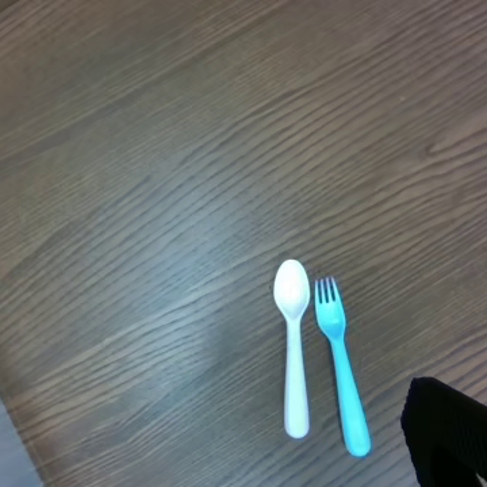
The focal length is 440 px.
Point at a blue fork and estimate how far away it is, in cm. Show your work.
Position in the image: (329, 303)
Endpoints: (322, 278), (362, 455)
Size in the image = sqrt((362 - 322)^2 + (455 - 278)^2) = 181 px
True size: about 15.8 cm
Depth = focal length * true size / size in the image = 440 * 15.8 / 181 = 38.4 cm
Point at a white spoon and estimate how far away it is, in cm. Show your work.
Position in the image: (292, 282)
Endpoints: (291, 260), (291, 436)
Size in the image = 436 - 260 = 176 px
True size: about 15.8 cm
Depth = focal length * true size / size in the image = 440 * 15.8 / 176 = 39.5 cm
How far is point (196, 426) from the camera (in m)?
0.410
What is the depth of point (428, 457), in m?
0.085
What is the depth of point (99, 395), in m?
0.423
